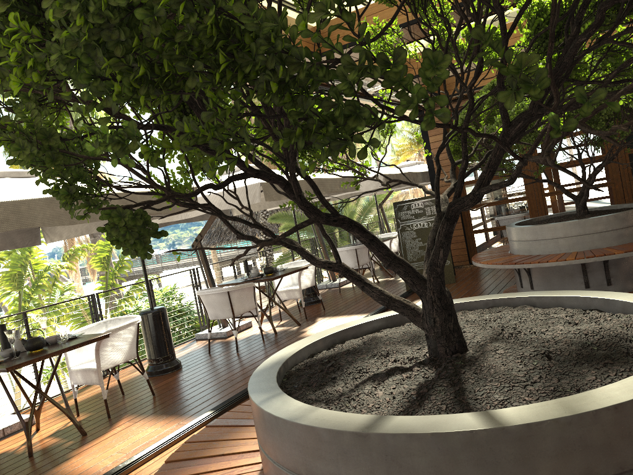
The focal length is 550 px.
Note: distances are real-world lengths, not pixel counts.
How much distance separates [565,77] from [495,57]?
1438mm

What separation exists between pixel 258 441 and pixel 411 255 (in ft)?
23.1

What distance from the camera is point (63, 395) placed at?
15.1ft

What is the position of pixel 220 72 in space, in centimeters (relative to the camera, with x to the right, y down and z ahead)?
(-15, -23, 83)

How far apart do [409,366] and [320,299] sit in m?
6.32

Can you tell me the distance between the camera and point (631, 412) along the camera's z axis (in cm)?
128

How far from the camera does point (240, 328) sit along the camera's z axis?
7742mm

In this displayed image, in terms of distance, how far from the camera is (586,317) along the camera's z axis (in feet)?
7.03

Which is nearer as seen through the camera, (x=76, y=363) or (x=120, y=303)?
(x=76, y=363)

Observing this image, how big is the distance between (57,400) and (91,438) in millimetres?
1720

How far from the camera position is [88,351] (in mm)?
5251

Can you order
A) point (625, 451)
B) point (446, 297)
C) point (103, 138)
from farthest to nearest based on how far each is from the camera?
point (446, 297) → point (625, 451) → point (103, 138)

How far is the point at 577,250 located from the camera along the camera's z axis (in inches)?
229

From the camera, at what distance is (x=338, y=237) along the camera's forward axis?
1509cm

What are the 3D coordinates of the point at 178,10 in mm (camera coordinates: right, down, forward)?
(-198, -310, 784)

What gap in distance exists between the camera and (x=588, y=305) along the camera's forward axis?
2.36 metres

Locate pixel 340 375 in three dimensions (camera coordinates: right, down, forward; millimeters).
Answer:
(87, 540, 2001)

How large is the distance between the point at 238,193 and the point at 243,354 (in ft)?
6.10

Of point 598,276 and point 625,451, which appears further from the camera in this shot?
point 598,276

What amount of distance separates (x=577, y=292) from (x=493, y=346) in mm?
848

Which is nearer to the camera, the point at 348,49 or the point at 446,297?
the point at 446,297

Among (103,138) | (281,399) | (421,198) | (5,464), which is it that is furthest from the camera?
(421,198)

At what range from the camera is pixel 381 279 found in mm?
10428
